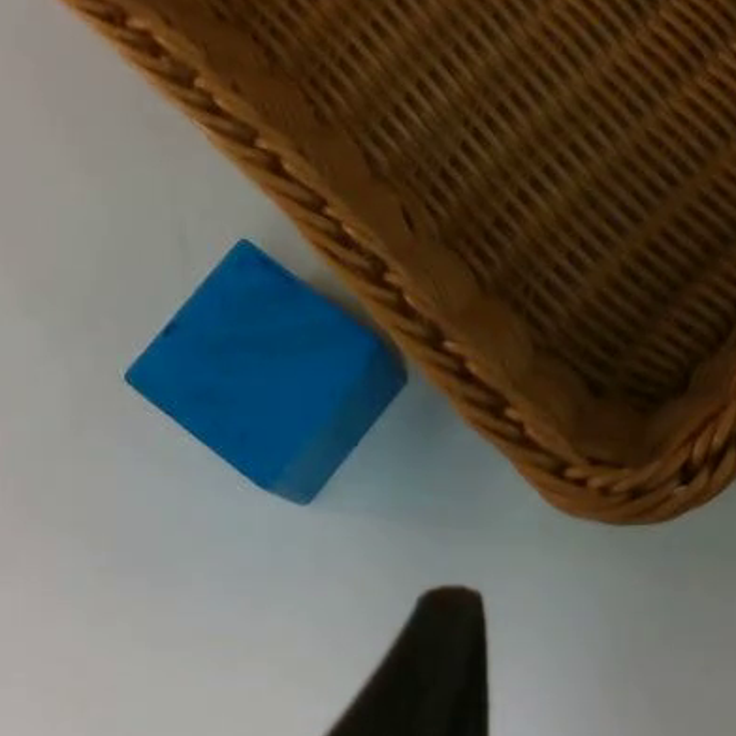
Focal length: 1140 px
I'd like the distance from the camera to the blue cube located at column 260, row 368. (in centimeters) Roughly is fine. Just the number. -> 30
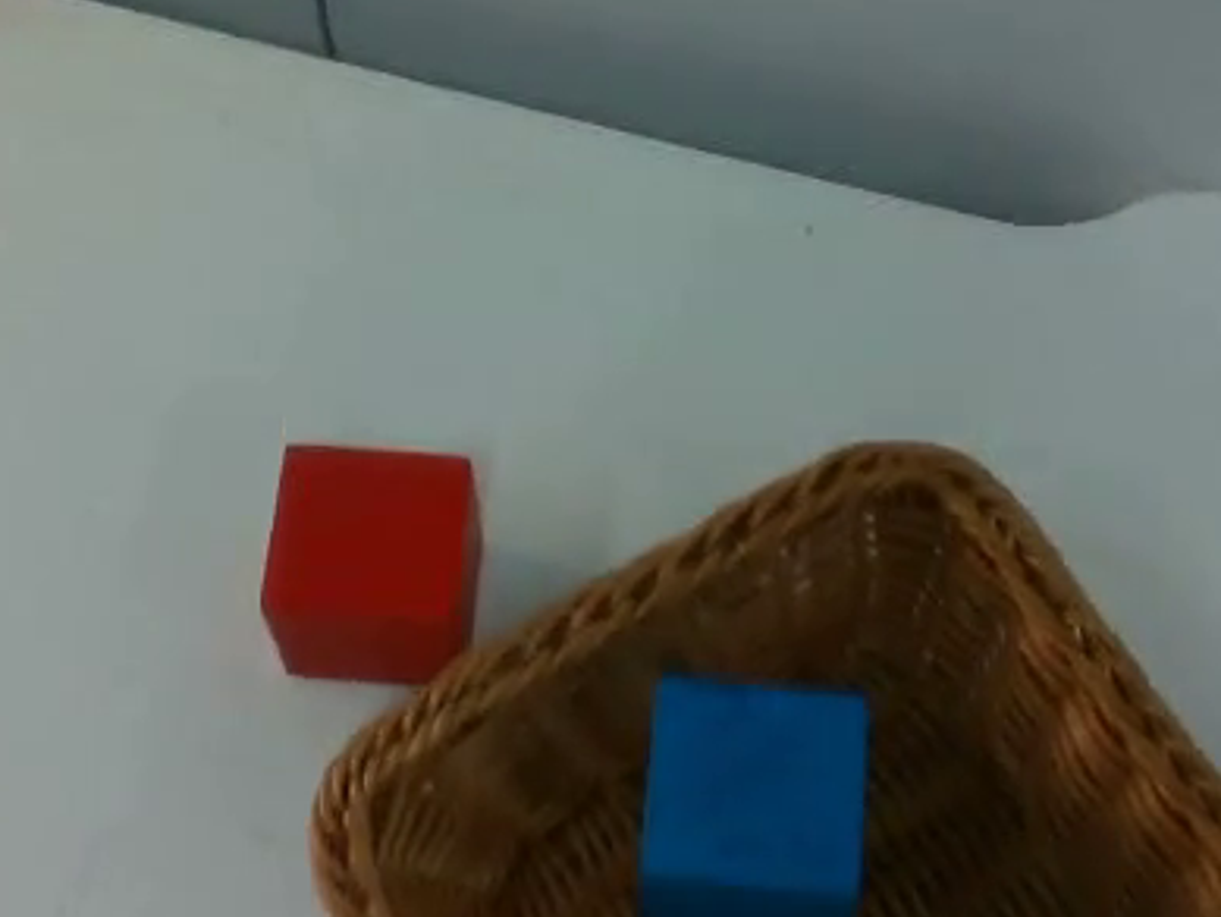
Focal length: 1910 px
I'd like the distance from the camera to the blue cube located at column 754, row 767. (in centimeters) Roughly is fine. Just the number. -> 43
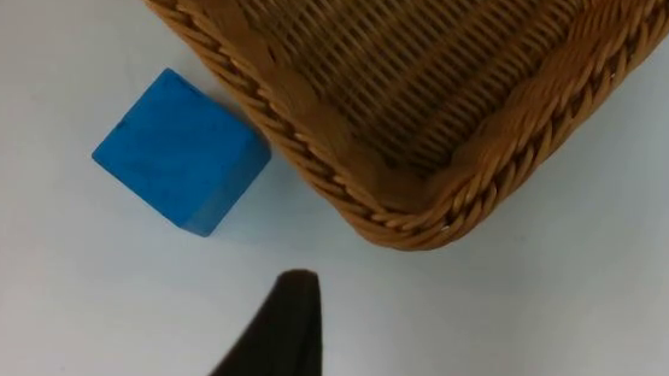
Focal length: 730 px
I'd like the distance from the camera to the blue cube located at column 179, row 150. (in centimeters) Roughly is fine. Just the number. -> 30
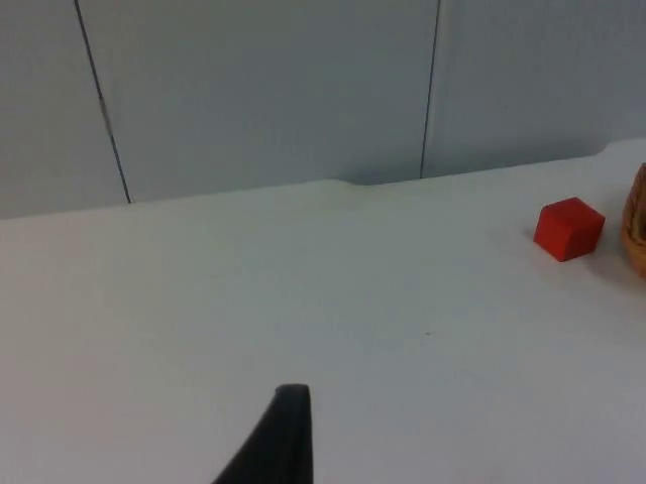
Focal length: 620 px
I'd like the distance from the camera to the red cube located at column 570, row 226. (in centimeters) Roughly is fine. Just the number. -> 68
